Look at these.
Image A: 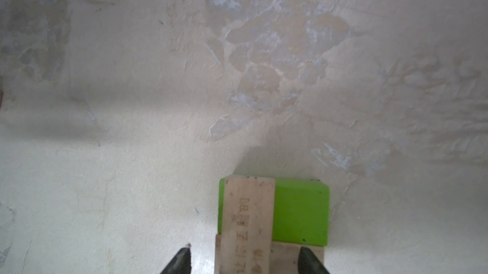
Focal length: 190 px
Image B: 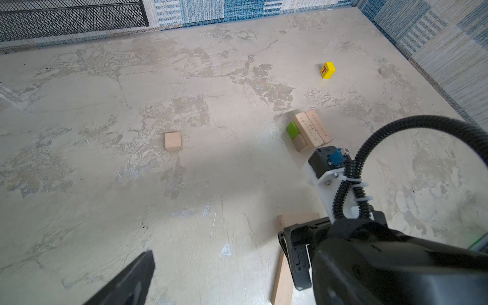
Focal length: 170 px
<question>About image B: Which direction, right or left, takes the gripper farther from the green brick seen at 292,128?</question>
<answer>left</answer>
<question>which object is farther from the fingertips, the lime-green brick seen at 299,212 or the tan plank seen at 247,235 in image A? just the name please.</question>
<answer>lime-green brick</answer>
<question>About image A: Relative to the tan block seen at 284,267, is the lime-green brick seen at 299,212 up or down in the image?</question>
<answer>up</answer>
